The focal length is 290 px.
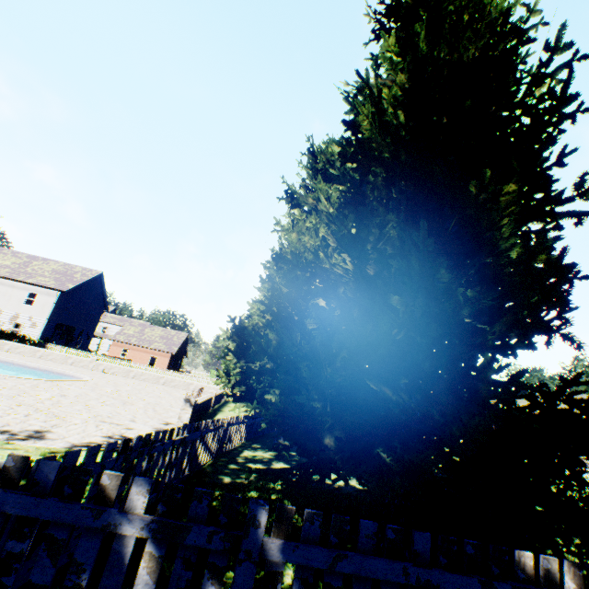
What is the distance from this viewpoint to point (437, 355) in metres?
3.12

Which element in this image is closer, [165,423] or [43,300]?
[165,423]

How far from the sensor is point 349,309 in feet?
9.99

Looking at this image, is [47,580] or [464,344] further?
[464,344]

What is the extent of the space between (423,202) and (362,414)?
3.16 m

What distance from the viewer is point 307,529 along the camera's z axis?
6.81 ft

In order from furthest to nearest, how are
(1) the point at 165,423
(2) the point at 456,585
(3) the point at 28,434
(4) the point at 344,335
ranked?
1. (1) the point at 165,423
2. (3) the point at 28,434
3. (4) the point at 344,335
4. (2) the point at 456,585

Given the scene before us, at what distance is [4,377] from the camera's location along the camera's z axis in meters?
12.5

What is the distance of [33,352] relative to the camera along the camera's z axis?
2394 centimetres

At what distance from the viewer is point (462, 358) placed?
3.34 m

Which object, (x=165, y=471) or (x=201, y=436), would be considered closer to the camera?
(x=165, y=471)

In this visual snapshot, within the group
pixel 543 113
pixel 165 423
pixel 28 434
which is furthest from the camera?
pixel 165 423

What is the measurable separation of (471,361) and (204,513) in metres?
2.94

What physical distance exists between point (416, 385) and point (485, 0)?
686 cm

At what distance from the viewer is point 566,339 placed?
2324 millimetres

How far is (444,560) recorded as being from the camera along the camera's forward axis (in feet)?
7.03

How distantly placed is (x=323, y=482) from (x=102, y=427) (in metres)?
7.38

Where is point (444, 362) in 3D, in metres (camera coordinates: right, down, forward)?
(1.63, 0.74, 3.21)

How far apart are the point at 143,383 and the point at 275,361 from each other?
2313cm

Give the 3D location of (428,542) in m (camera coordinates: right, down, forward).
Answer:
(0.98, 1.82, 2.16)

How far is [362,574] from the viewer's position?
2.01m

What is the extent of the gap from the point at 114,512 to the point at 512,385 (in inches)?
131

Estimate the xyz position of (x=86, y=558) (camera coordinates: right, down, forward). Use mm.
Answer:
(-1315, 1671, 1866)
